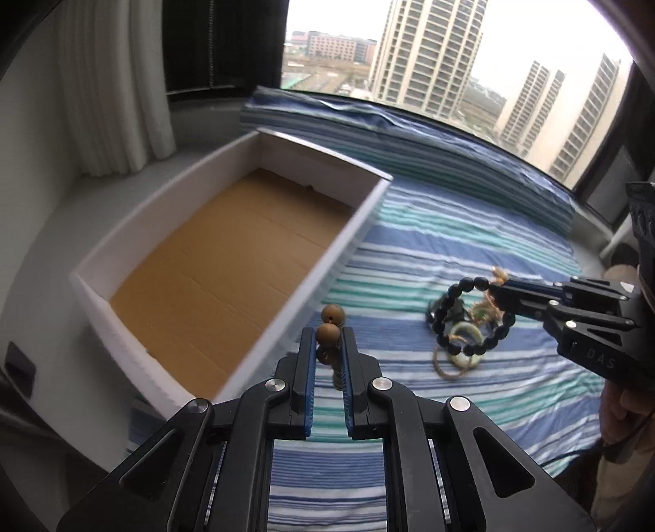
[request] Depth estimate for the spot at (217, 279), please. Give it in centimeters. Tell me briefly.
[reply] Around 35.7 centimeters.
[request] What is the true 3D distance from the spot at (217, 279) to the spot at (213, 160)? Give it in centimeters. Tell me briefly.
[reply] It's about 22.1 centimeters.
[request] The spot at (283, 234): less than 20 centimeters from camera?
[reply] No
[request] which one is more distant the spot at (236, 287) or the spot at (364, 195)
Tell me briefly.
[reply] My answer is the spot at (364, 195).
[request] How much farther from the viewer is the spot at (326, 183) than the spot at (201, 263)? Give it in centimeters. Tell me briefly.
[reply] Around 10.5 centimeters deeper.
[request] How far away from the viewer does the spot at (213, 160) sit? Give it in centimeters. Tell me briefly.
[reply] 39.7 centimeters, roughly.
